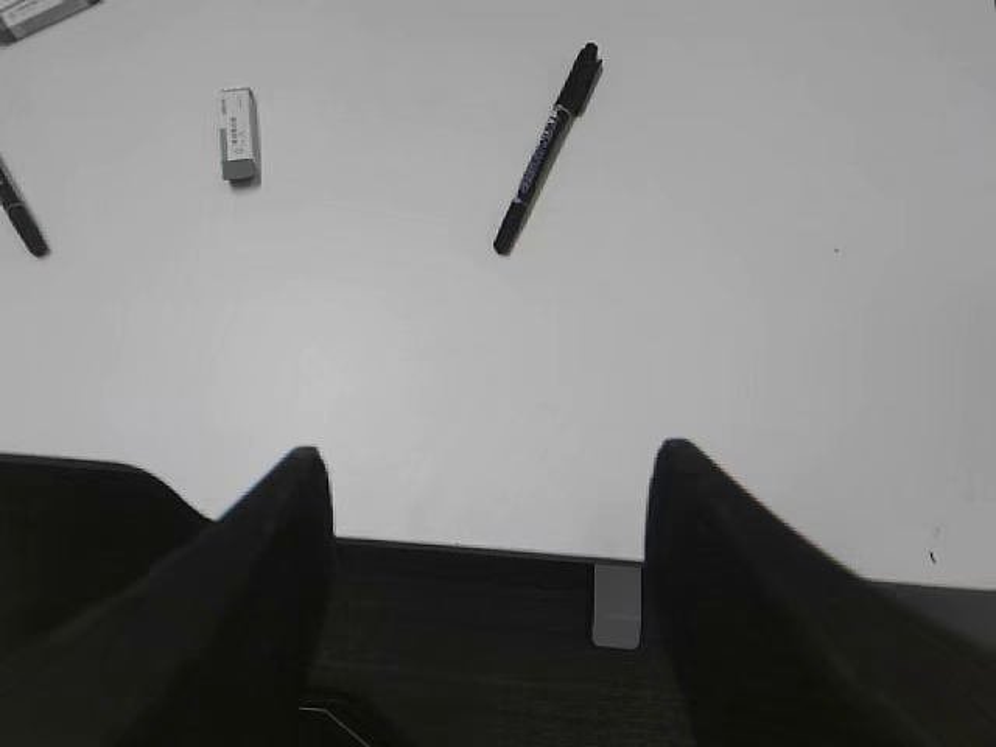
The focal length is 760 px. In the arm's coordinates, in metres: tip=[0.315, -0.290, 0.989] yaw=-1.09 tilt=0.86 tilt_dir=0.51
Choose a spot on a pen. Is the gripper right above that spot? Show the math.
Pen: at (545, 148)
Spot straight below the gripper: (503, 677)
Offset right in the image: about 0.025 m
Offset up in the image: about 0.224 m
Image right, in the arm's axes = (cos(yaw), sin(yaw)) = (cos(-1.09), sin(-1.09)) = (0.462, -0.887)
Image up, in the arm's axes = (-sin(yaw), cos(yaw)) = (0.887, 0.462)
Move = offset right * image right + offset up * image up = 0.025 * (0.462, -0.887) + 0.224 * (0.887, 0.462) = (0.210, 0.081) m
New position = tip + move = (0.315, -0.290) + (0.210, 0.081) = (0.525, -0.209) m
Length of the move = sqrt(0.210^2 + 0.081^2) = 0.225 m
Lined up (within 0.02 m)? 0.225 >= 0.02, so no
